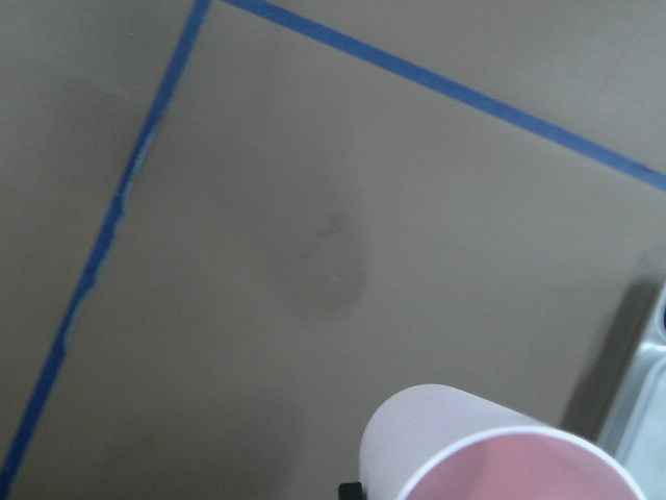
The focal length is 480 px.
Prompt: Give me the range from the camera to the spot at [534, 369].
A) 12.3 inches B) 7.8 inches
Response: A

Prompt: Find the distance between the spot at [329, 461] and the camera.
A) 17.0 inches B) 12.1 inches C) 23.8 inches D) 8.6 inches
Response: B

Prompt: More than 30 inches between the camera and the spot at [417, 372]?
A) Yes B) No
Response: B

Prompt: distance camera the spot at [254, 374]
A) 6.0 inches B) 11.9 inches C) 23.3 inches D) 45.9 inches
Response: B

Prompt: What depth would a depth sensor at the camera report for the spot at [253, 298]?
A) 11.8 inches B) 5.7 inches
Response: A

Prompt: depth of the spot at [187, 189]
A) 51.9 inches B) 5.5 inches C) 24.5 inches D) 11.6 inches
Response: D

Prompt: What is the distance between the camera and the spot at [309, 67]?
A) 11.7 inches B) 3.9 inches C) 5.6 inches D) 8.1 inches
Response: A

